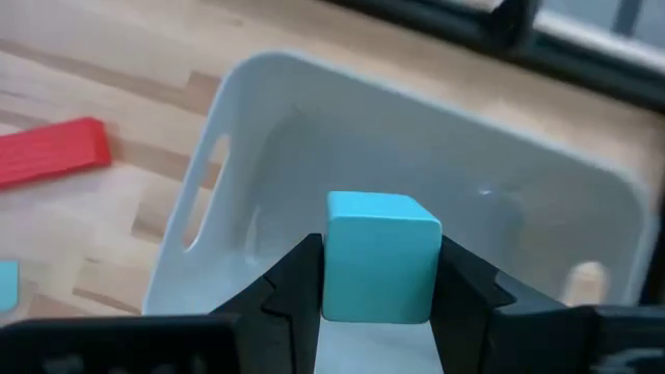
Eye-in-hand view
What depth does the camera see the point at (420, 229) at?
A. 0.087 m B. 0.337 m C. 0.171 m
A
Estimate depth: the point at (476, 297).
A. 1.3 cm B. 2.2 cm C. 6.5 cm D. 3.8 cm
C
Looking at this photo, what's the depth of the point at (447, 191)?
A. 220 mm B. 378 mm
A
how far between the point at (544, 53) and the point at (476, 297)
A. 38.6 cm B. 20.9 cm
B
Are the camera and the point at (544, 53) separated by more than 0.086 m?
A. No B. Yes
B
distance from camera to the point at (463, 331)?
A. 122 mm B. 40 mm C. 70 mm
C
